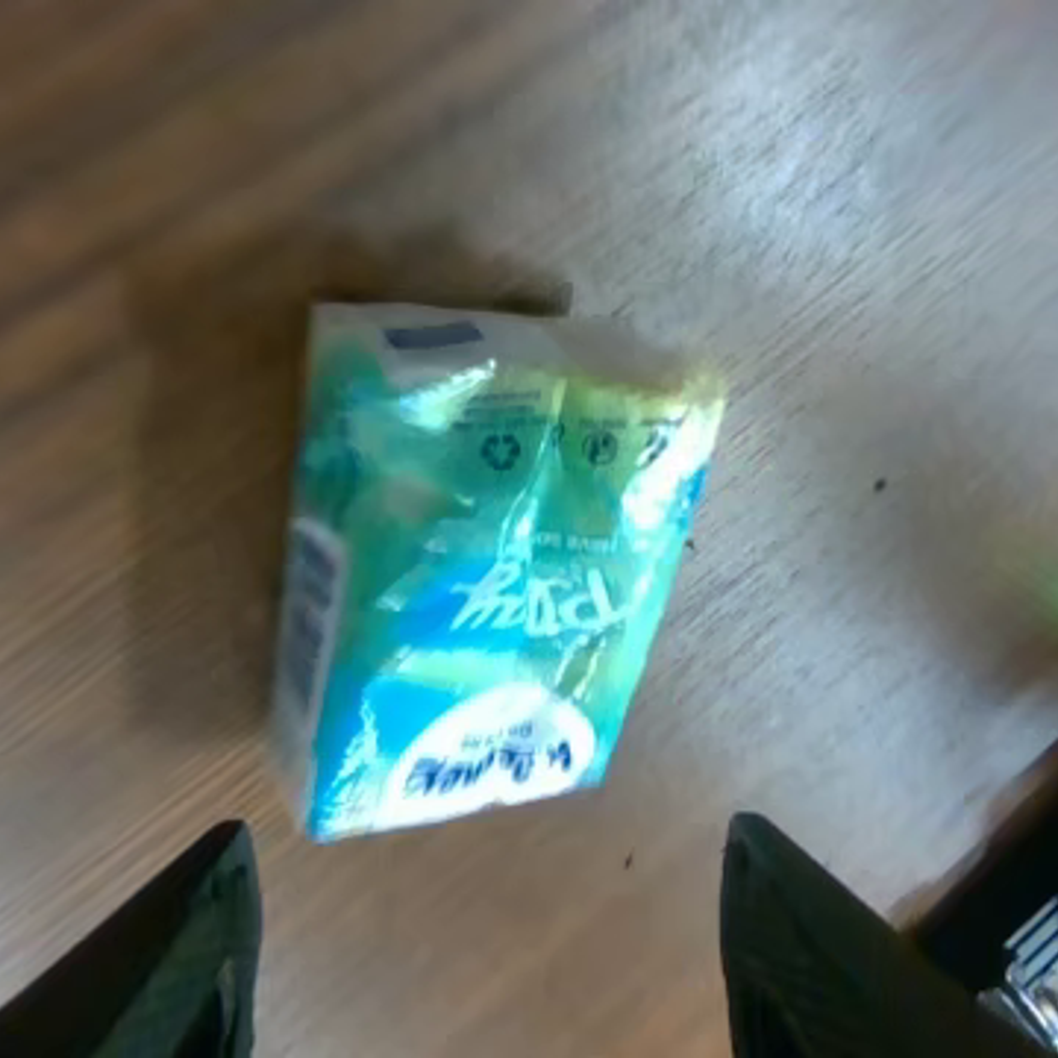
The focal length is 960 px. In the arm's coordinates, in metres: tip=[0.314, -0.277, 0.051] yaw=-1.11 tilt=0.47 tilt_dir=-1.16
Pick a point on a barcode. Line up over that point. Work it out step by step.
Barcode: at (312, 559)
Spot straight below the gripper: (369, 686)
Offset right in the image ≈ -0.002 m
Offset up in the image ≈ 0.012 m
Image right, in the arm's axes = (cos(yaw), sin(yaw)) = (cos(-1.11), sin(-1.11)) = (0.445, -0.896)
Image up, in the arm's axes = (-sin(yaw), cos(yaw)) = (0.896, 0.445)
Move = offset right × image right + offset up × image up = -0.002 × (0.445, -0.896) + 0.012 × (0.896, 0.445) = (0.010, 0.007) m
Target = tip + move = (0.314, -0.277) + (0.010, 0.007) = (0.324, -0.270) m
Distance to move = √(0.010² + 0.007²) = 0.012 m
Already lined up (within 0.02 m)? 0.012 < 0.02, so yes
